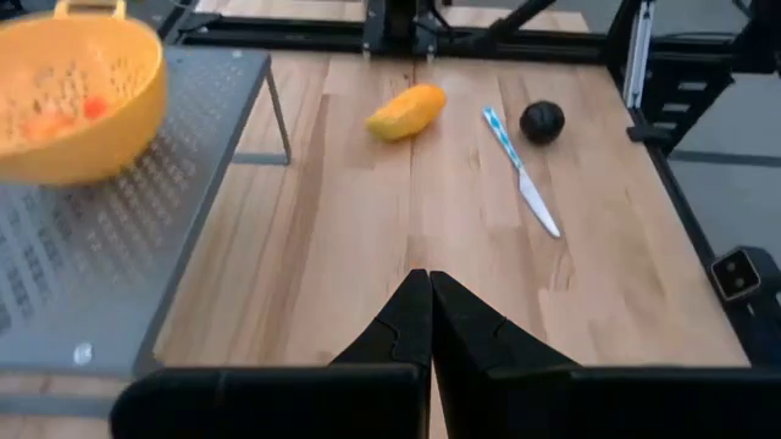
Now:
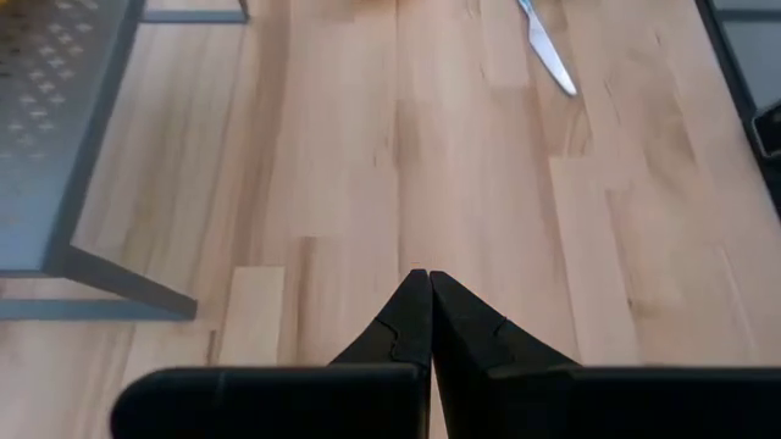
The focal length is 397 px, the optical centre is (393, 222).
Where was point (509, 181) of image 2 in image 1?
[504, 310]
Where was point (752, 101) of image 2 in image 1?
[711, 252]
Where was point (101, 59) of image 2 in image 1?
[194, 209]
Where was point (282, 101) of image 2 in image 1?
[312, 231]
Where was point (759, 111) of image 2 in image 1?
[717, 259]
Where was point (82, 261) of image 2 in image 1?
[153, 367]
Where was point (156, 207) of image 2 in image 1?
[195, 317]
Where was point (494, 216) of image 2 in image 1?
hidden
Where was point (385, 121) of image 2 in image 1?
[397, 252]
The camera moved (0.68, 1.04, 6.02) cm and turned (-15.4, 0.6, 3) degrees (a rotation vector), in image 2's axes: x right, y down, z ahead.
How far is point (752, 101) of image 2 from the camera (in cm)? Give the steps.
Match in image 1: (711, 252)
Lens distortion: small
With the camera's turn undone = (711, 252) rotated by (15.4, -0.6, -3) degrees = (709, 127)
Disparity in x = 709 - 752 = -43 px
Pixels from centre = 709 - 393 = 316 px
Depth = (focal length × move right - pixels from centre × move ahead) / disparity = (397 × 0.68 - 316 × 6.02) / (-43) = (269.96 - 1902.32) / (-43) = -1632.36 / (-43) = 38.0 cm
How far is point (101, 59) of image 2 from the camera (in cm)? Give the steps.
Match in image 1: (194, 209)
Lens distortion: small
With the camera's turn undone = (194, 209) rotated by (15.4, -0.6, -3) degrees = (177, 110)
Disparity in x = 177 - 101 = 76 px
Pixels from centre = 177 - 393 = -216 px
Depth = (focal length × move right - pixels from centre × move ahead) / disparity = (397 × 0.68 - (-216) × 6.02) / 76 = (269.96 - (-1300.32)) / 76 = 1570.28 / 76 = 20.7 cm
